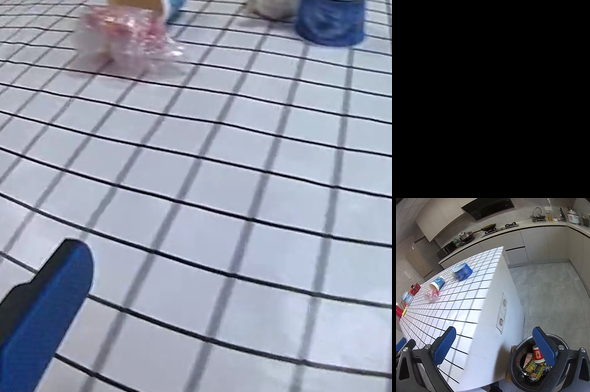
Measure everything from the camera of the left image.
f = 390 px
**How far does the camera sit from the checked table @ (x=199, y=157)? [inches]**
10.5 in

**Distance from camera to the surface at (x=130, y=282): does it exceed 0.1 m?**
yep

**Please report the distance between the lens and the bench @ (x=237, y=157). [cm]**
26.3 cm

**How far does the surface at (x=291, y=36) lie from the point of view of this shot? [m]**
0.370 m

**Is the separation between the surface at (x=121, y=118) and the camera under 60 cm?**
yep

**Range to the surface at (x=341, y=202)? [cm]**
22.9 cm

